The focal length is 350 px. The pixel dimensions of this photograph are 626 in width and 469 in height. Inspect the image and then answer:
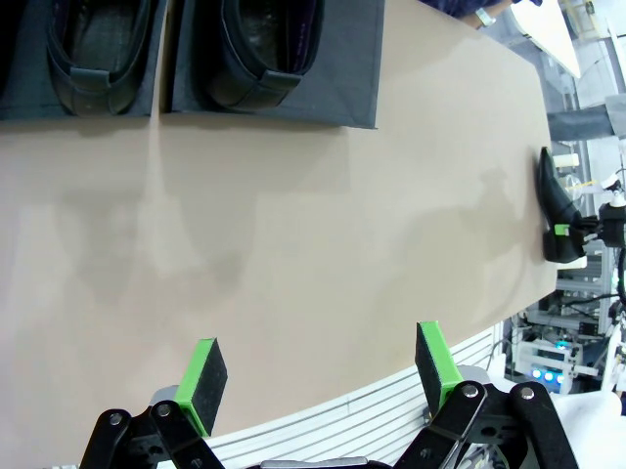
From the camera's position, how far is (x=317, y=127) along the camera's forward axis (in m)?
0.40

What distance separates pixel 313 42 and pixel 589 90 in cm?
437.2

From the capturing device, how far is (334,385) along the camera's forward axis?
425 mm

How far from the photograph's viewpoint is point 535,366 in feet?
7.46

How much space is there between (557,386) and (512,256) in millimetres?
2394

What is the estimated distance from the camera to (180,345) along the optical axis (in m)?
0.33

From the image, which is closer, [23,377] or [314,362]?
[23,377]

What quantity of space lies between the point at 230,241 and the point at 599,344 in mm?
2998

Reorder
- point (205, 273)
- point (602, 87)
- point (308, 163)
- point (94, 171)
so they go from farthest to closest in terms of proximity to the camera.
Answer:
1. point (602, 87)
2. point (308, 163)
3. point (205, 273)
4. point (94, 171)

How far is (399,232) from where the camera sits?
47.0 centimetres

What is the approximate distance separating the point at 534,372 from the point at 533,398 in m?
2.95

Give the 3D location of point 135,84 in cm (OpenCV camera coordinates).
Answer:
(-12.1, -10.6, 20.4)

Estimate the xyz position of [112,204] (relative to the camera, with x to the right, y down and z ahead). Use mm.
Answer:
(-187, -33, 293)

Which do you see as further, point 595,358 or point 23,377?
point 595,358

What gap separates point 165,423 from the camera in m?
0.08

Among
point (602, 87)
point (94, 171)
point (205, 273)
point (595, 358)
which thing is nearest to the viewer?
point (94, 171)

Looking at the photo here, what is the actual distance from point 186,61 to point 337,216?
0.799 ft

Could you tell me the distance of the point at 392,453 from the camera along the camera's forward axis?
67.3 cm

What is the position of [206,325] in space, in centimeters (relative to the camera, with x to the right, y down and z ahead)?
(-10.9, 8.7, 34.3)

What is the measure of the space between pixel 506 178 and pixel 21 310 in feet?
2.54

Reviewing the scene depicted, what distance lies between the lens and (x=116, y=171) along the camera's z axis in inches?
11.56

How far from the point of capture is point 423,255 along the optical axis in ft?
1.63

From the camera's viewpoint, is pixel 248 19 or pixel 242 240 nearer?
pixel 248 19
